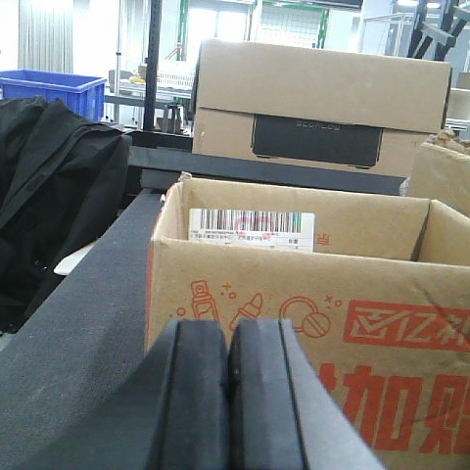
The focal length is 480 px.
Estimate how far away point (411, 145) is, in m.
0.938
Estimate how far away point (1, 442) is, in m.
0.304
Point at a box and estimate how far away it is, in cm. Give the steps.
Position in the image: (302, 107)
Edge pixels: (197, 95), (442, 121)
Size in the image = √((442 − 197)² + (121 − 95)²) = 246 px
Actual size ≈ 47.1 cm
Distance from the camera = focal length × actual size ÷ size in the image = 480 × 47.1 ÷ 246 = 91.9 cm
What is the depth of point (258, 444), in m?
0.066
